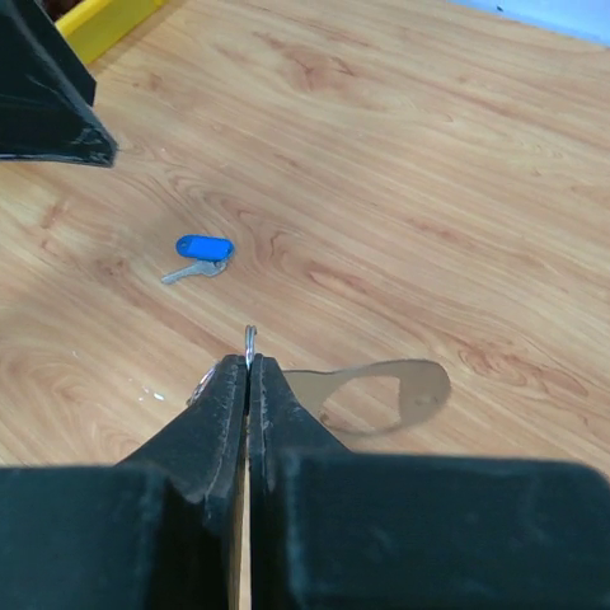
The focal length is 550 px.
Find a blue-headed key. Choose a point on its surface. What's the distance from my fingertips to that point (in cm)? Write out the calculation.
Where the fingertips would meet: pixel (225, 368), depth ≈ 14.9 cm
Blue-headed key: pixel (198, 247), depth ≈ 44.6 cm
Forward = object depth - fingertip depth = 44.6 - 14.9 = 29.7 cm
Right of the fingertips ≈ -3.4 cm
Down from the fingertips ≈ -6.3 cm
Total distance = √(forward² + right² + down²) = √(29.7² + (-3.4)² + (-6.3)²) = 30.6 cm
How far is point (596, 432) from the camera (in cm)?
34.2
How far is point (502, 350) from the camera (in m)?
0.376
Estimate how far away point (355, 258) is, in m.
0.428
